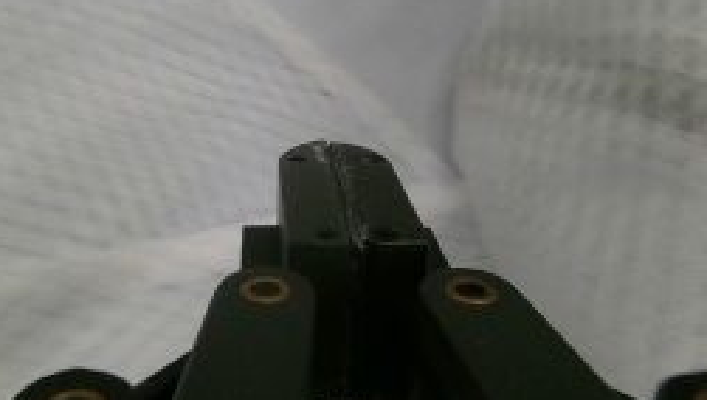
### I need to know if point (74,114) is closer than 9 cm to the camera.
no

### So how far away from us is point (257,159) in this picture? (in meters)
roughly 0.169 m

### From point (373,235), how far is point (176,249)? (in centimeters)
roughly 7.9 cm

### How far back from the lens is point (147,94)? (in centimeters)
roughly 16.1 cm

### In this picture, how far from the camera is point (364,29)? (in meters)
roughly 0.208 m

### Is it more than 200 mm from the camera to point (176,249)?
no

